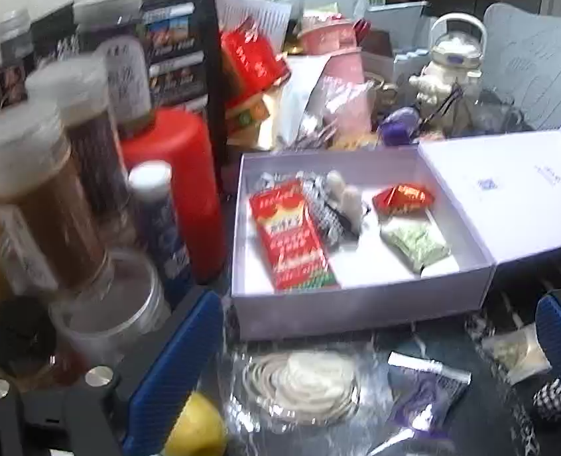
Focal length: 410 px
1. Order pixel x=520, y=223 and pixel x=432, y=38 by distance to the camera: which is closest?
pixel x=520, y=223
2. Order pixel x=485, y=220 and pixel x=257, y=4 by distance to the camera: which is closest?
pixel x=485, y=220
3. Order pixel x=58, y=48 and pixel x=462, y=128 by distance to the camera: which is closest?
pixel x=58, y=48
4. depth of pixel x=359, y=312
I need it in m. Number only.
0.334
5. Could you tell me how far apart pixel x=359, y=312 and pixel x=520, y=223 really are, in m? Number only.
0.176
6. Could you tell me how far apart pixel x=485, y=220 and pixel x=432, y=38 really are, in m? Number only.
0.373
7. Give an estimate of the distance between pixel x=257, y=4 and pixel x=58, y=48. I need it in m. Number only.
0.355
